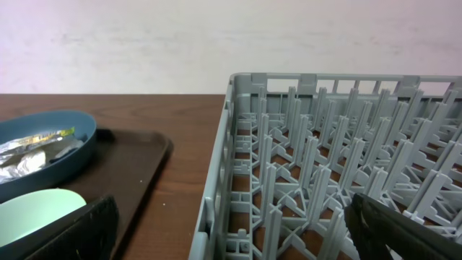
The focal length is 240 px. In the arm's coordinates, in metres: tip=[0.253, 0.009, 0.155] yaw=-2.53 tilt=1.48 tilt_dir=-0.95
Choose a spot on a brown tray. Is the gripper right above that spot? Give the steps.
Brown tray: pixel (119, 173)
Where the gripper would land: below the image
Offset right in the image ~ -0.179 m
Offset up in the image ~ 0.216 m
Image right, in the arm's axes = (cos(yaw), sin(yaw)) = (cos(-2.53), sin(-2.53)) = (-0.819, -0.574)
Image up, in the arm's axes = (-sin(yaw), cos(yaw)) = (0.574, -0.819)
Move = offset right * image right + offset up * image up = -0.179 * (-0.819, -0.574) + 0.216 * (0.574, -0.819) = (0.271, -0.074) m
New position = tip + move = (0.253, 0.009) + (0.271, -0.074) = (0.524, -0.065) m
Length of the move = sqrt(0.271**2 + (-0.074)**2) = 0.281 m
Lined up (within 0.02 m)? 0.281 >= 0.02, so no
